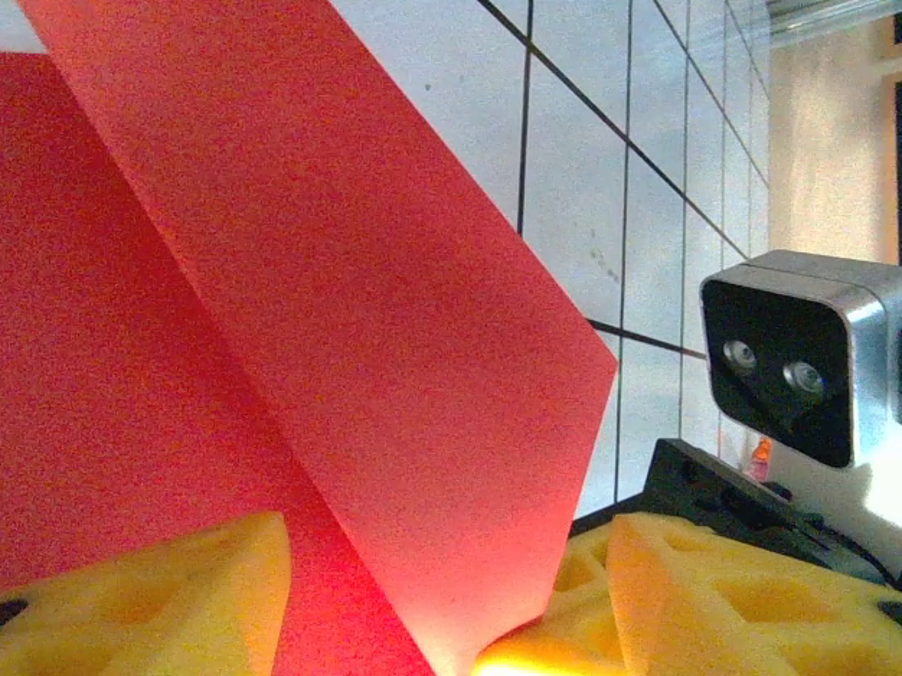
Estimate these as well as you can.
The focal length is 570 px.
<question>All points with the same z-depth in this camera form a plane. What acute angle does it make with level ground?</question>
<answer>approx. 52°</answer>
